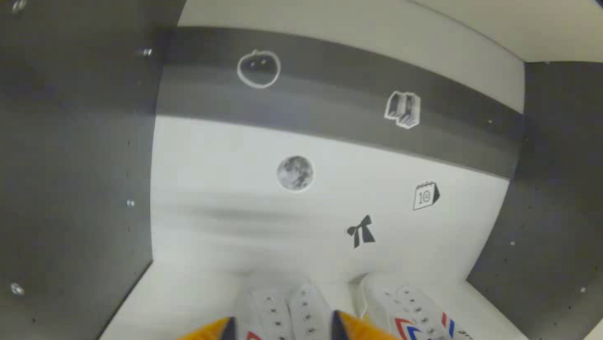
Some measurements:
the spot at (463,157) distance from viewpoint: 331 millimeters
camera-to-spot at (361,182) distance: 325 millimeters
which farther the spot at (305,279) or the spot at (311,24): the spot at (305,279)
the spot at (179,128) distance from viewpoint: 285 millimeters
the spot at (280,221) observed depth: 328 millimeters
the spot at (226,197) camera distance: 313 millimeters
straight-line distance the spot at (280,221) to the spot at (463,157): 278 millimeters
